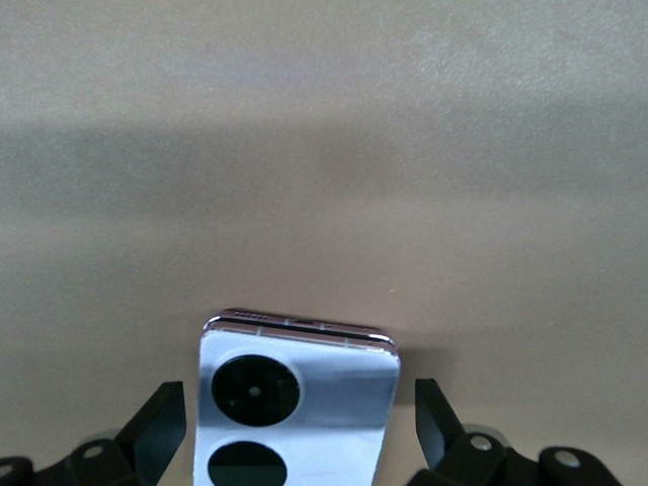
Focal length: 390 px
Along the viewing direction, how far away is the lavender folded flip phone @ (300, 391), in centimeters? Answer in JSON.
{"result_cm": 14.3}
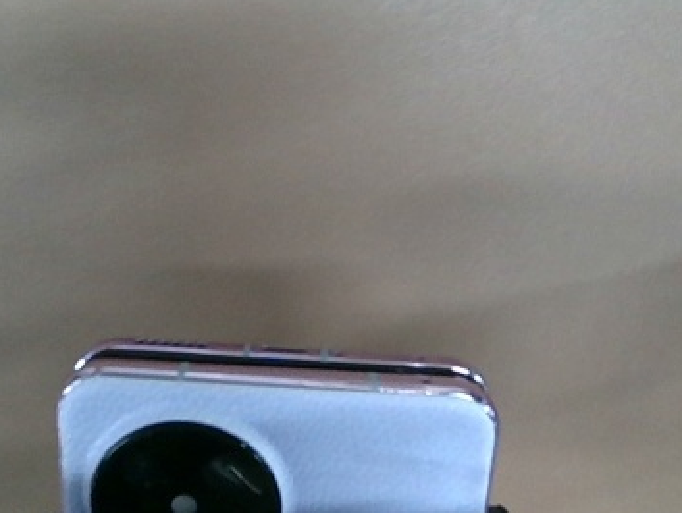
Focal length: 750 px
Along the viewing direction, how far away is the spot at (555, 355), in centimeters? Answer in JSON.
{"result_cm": 23.4}
